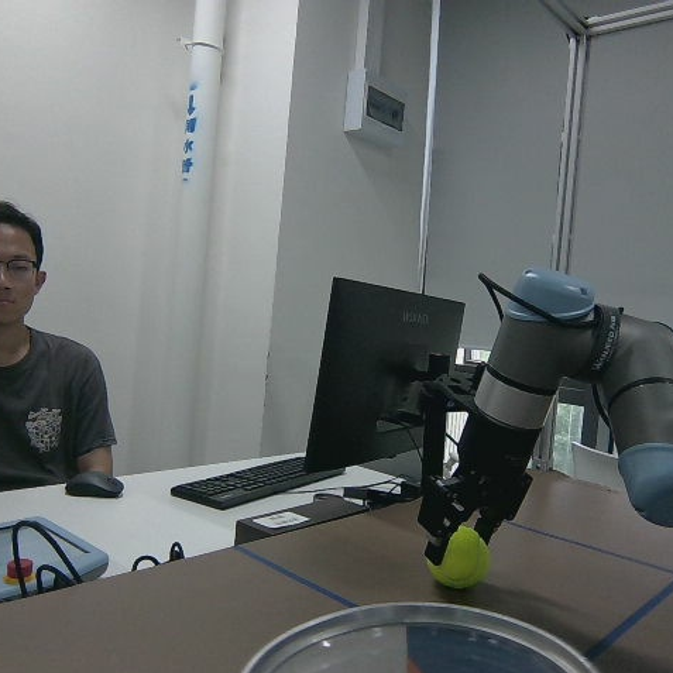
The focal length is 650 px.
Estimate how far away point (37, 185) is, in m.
2.320
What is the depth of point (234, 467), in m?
1.541
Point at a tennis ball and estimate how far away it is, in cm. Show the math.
Position in the image: (466, 563)
Endpoints: (441, 583), (482, 540)
Apparent size = √((482 − 441)² + (583 − 540)²) = 59 px
True size ≈ 6.3 cm
Distance = focal length × true size / apparent size = 650 × 6.3 / 59 = 69.4 cm
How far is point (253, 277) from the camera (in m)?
2.444
